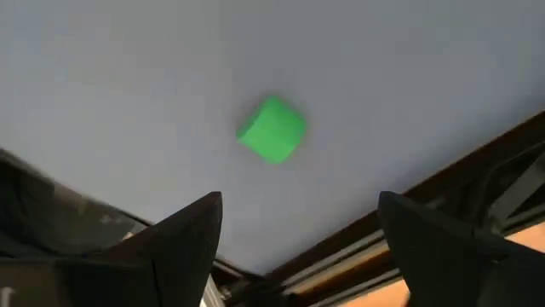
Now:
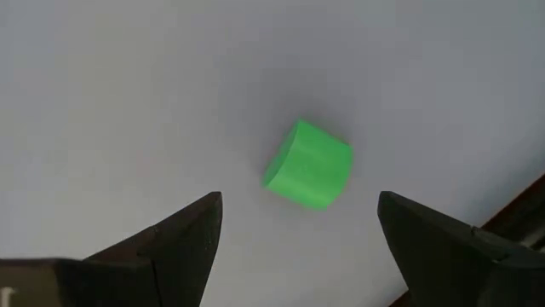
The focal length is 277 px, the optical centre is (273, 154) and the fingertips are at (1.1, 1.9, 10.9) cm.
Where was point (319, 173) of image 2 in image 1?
[277, 139]
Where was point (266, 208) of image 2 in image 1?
[236, 157]
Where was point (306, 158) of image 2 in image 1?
[270, 126]
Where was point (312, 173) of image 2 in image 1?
[272, 138]
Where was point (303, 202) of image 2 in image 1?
[262, 158]
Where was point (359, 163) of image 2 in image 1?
[310, 133]
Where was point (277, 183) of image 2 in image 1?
[245, 140]
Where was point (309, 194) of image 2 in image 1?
[267, 152]
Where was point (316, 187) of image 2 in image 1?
[273, 148]
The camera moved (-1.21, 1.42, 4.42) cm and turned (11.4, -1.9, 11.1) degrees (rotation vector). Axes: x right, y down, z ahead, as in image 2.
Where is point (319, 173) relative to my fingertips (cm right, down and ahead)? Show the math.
In image 1: (277, 139)
Lens distortion: small
With the camera's turn undone = (277, 139) rotated by (-11.4, 1.9, -11.1) degrees = (289, 193)
Parallax in x = 289 − 319 = -30 px
Pixels from centre = 289 − 273 = 16 px
Depth = (focal length × move right − pixels from centre × move ahead) ÷ parallax = (277 × (-1.21) − 16 × 4.42) ÷ (-30) = (-335.17 − 70.72) ÷ (-30) = -405.89 ÷ (-30) = 13.5 cm
Right of the camera = (x − centre x) × depth ÷ focal length = (319 − 273) × 13.5 ÷ 277 = 2.2 cm
Down from the camera = (y − centre y) × depth ÷ focal length = (173 − 154) × 13.5 ÷ 277 = 0.9 cm
Offset = (right, down, depth) − fingertips = (2.2, 0.9, 13.5) − (1.1, 1.9, 10.9) = (1.1, -1.0, 2.6) cm
Would the fingertips close on that exact spot? no
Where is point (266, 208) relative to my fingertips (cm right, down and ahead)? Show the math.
In image 1: (236, 157)
Lens distortion: small, but the point shifts too little to triangulate reliably
Depth by eye ≈ 15.8 cm
Right of the camera = (x − centre x) × depth ÷ focal length = (266 − 273) × 15.8 ÷ 277 = -0.4 cm
Down from the camera = (y − centre y) × depth ÷ focal length = (208 − 154) × 15.8 ÷ 277 = 3.1 cm
Offset = (right, down, depth) − fingertips = (-0.4, 3.1, 15.8) − (1.1, 1.9, 10.9) = (-1.5, 1.2, 4.9) cm
Would the fingertips close on that exact spot? no
